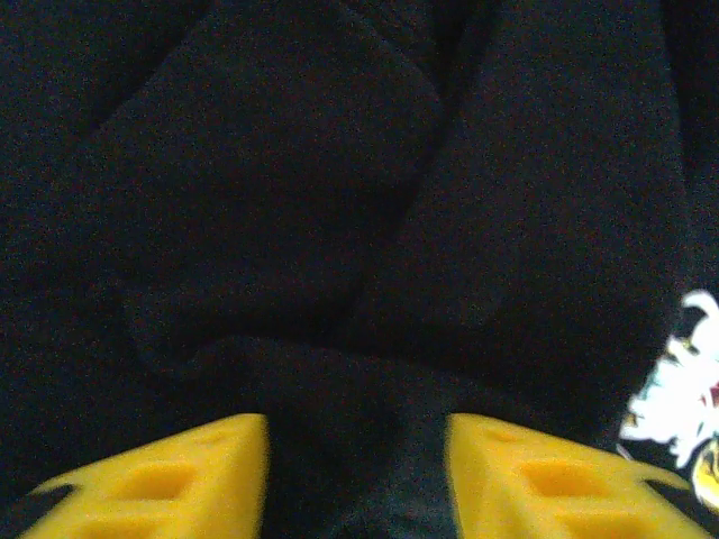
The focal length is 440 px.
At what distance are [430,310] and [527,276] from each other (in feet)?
0.078

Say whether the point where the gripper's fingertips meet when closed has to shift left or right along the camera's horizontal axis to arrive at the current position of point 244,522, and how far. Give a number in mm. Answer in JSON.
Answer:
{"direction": "left", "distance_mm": 21}

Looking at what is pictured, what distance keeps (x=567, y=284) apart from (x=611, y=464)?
0.139 feet

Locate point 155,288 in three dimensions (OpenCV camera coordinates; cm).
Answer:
(-4.4, 0.4, 9.8)

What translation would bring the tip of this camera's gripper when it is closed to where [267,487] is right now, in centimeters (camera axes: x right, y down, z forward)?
(-1.9, 1.2, 0.3)

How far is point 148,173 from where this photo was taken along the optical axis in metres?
0.095

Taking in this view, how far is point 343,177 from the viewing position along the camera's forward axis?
9.8 centimetres

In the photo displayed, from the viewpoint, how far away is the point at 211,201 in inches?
3.87

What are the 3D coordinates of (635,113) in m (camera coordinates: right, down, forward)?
(0.067, -0.037, 0.104)

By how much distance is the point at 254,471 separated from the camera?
0.294 ft

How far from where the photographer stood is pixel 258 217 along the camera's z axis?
0.328 ft

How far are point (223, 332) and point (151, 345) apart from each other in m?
0.015

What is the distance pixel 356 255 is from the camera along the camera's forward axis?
10.1cm

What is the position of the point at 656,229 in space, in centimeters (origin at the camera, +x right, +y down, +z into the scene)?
(7.2, -1.0, 10.3)

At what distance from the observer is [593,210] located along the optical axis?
0.333 ft

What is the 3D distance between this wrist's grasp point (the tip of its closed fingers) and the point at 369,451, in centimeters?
0.4

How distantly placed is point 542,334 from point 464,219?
32mm

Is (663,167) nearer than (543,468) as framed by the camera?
No

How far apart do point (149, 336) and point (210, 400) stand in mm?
20

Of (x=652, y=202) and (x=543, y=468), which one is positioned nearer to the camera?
(x=543, y=468)

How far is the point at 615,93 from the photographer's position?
0.103 m

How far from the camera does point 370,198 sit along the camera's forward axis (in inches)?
3.93

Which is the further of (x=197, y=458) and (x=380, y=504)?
(x=380, y=504)

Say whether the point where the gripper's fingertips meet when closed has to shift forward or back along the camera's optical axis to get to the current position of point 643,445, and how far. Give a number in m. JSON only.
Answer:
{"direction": "forward", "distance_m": 0.049}

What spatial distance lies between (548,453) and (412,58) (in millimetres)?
85
